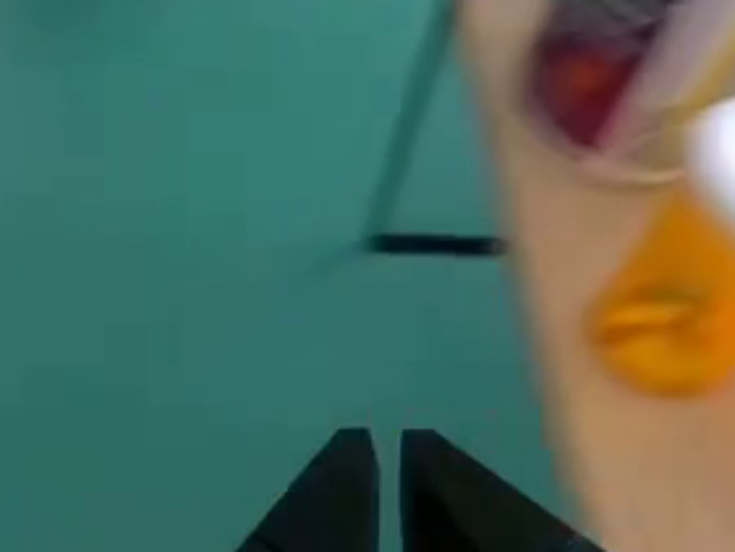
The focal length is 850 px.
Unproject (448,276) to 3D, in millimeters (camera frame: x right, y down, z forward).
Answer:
(39, 0, 418)

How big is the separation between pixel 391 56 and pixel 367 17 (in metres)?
0.034

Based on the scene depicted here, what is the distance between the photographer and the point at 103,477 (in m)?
0.328

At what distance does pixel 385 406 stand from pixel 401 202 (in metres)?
0.117

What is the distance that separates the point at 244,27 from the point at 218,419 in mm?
245

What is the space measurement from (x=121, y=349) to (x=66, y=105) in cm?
14.7

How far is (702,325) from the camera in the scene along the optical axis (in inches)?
7.88

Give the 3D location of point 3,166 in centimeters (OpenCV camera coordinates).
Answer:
(-17.5, -5.3, 40.5)

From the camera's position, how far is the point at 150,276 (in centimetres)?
38.6

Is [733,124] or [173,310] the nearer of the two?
[733,124]

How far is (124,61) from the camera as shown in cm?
46.0

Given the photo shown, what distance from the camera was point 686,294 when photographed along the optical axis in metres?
0.199

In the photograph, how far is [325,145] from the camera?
452mm

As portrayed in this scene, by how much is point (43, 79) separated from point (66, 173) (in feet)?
0.215

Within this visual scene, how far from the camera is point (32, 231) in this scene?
0.388m

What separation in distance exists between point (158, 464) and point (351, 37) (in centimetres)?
28.2

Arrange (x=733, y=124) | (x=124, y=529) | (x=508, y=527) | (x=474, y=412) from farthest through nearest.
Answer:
(x=474, y=412), (x=124, y=529), (x=733, y=124), (x=508, y=527)

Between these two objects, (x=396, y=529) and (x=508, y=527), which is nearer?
(x=508, y=527)

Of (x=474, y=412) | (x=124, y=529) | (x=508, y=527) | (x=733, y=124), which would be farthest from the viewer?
(x=474, y=412)

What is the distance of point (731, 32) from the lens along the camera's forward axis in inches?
8.39

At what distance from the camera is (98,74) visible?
0.451 m

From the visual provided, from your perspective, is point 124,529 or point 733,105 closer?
point 733,105

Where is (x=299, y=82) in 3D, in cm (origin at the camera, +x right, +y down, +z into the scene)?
(-3.8, -10.6, 47.5)
